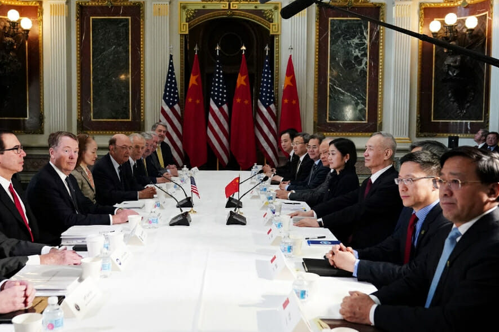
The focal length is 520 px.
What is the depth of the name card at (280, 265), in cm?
230.5
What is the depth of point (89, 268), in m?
2.170
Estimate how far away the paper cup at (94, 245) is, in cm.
254.7
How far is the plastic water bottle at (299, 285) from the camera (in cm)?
196.5
